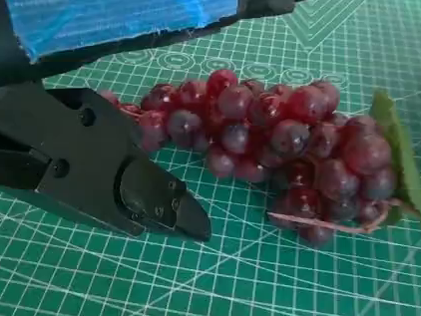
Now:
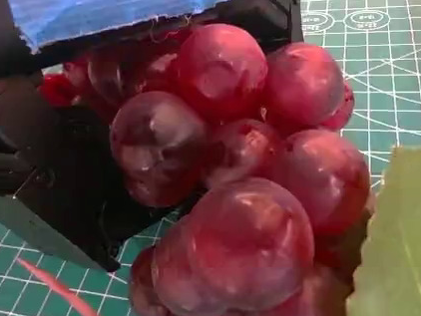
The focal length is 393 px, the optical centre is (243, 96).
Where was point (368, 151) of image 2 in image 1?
hidden
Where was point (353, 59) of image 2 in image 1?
hidden
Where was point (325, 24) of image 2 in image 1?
[307, 80]
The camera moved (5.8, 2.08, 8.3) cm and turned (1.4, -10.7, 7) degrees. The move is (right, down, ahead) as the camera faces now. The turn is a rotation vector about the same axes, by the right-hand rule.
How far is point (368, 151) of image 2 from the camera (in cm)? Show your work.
In image 1: hidden, so can't triangulate
Depth: about 13.0 cm
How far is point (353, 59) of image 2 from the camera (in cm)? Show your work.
In image 1: hidden, so can't triangulate
Depth: about 16.6 cm
